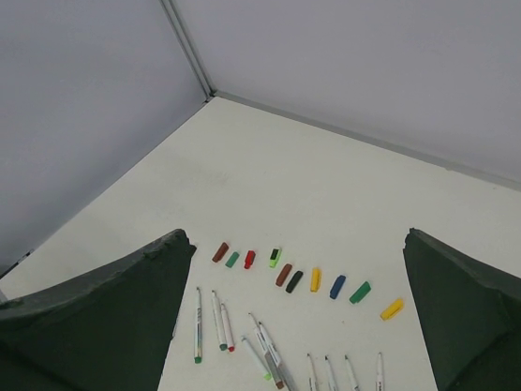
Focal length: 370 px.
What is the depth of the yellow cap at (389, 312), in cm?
56.2
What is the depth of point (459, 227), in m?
0.641
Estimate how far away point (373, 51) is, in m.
0.676
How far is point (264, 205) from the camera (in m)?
0.765
